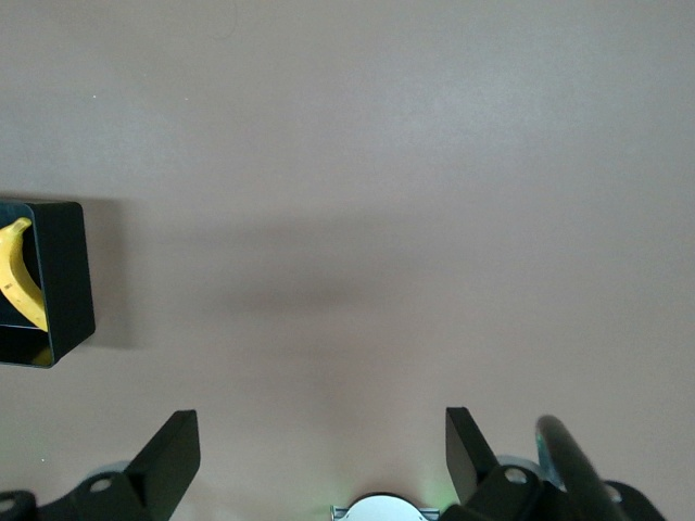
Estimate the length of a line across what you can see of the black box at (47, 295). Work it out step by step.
Real size: about 23.7 cm
Endpoints: (47, 201), (47, 366)
Size in pixels = 366 - 201 = 165 px
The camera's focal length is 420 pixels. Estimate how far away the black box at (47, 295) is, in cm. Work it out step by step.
Distance = focal length * real size / size in pixels = 420 * 23.7 / 165 = 60.3 cm
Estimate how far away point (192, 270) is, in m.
0.657
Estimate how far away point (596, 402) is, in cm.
63.3
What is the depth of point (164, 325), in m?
0.686
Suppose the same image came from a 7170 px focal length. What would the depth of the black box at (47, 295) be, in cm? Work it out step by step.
Distance = focal length * real size / size in pixels = 7170 * 23.7 / 165 = 1029.9 cm
